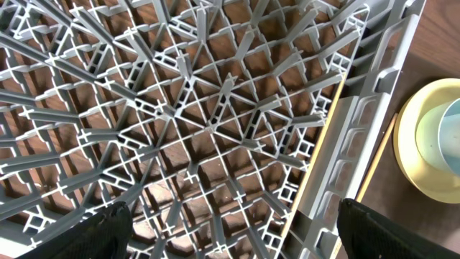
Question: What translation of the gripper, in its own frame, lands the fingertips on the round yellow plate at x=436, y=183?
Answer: Right by 31.3 cm, down by 15.6 cm and forward by 21.1 cm.

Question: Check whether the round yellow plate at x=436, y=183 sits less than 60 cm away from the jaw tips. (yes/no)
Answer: Yes.

